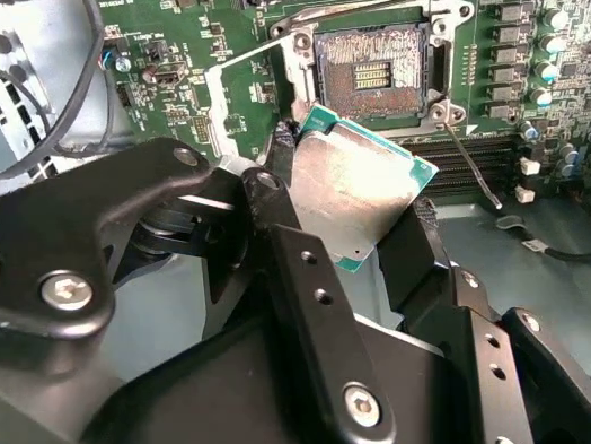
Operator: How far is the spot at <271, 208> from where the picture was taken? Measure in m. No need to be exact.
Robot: 0.11 m
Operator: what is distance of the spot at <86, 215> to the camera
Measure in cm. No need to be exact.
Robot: 8 cm
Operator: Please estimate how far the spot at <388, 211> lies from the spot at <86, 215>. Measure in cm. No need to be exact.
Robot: 10 cm
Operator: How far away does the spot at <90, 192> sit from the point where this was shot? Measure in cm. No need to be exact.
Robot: 8 cm
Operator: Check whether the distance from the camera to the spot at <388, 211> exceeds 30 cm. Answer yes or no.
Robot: no
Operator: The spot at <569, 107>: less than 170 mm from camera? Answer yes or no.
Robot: no
